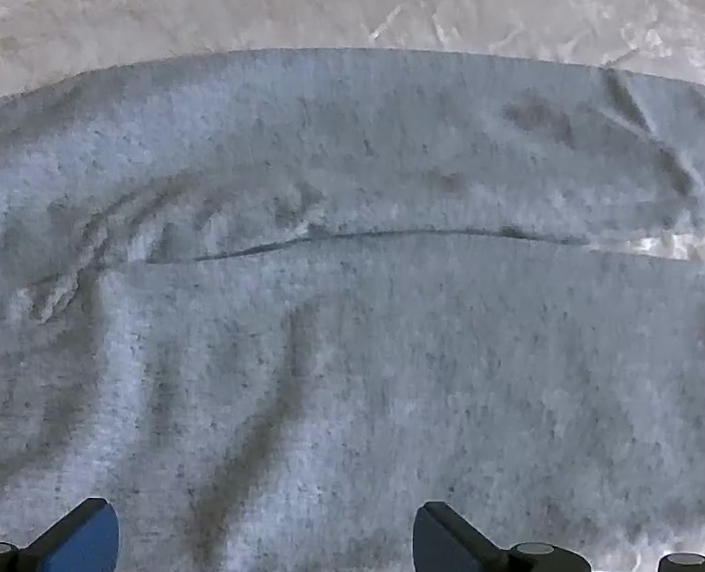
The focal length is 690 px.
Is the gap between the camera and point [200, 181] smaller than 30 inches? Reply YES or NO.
YES
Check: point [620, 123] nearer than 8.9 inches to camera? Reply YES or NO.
NO
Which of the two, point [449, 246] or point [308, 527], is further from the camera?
point [449, 246]
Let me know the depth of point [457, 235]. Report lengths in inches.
16.8
